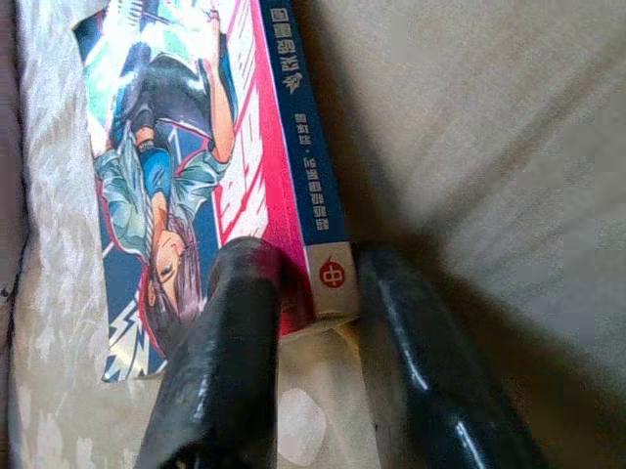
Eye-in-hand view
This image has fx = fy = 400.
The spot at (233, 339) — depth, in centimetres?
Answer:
The range from the camera to the spot at (233, 339) is 6.1 cm.
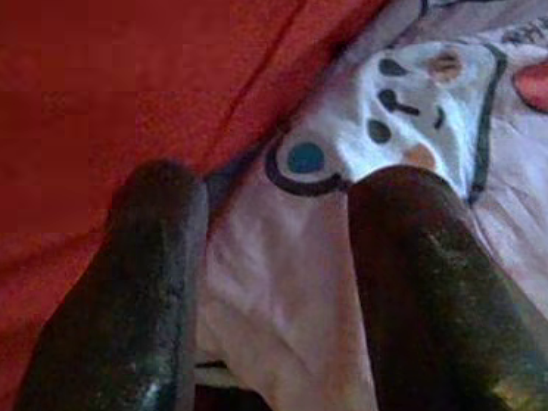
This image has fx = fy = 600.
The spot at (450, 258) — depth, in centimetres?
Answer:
The range from the camera to the spot at (450, 258) is 7.1 cm.
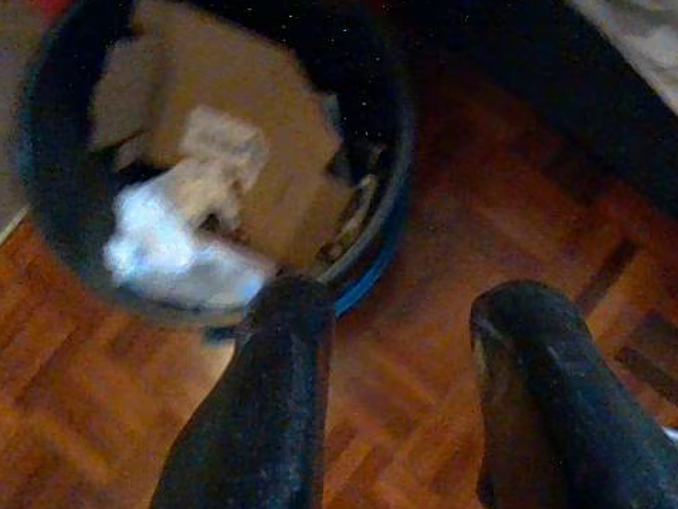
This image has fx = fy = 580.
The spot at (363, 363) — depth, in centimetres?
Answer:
The range from the camera to the spot at (363, 363) is 64.1 cm.
